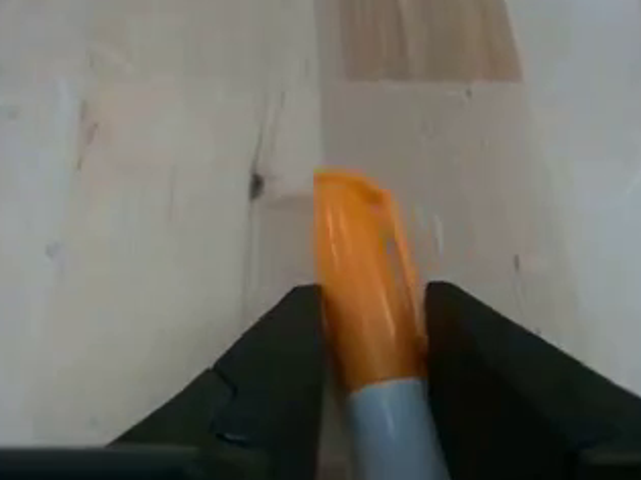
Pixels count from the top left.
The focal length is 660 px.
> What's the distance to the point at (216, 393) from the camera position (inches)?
2.7 inches
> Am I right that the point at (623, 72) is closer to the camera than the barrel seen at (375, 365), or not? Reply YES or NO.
NO
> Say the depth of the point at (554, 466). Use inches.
2.5 inches
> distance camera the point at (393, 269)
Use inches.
3.5 inches
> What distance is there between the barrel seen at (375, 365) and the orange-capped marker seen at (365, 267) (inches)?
0.5 inches
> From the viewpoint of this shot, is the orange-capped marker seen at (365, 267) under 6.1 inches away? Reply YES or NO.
YES
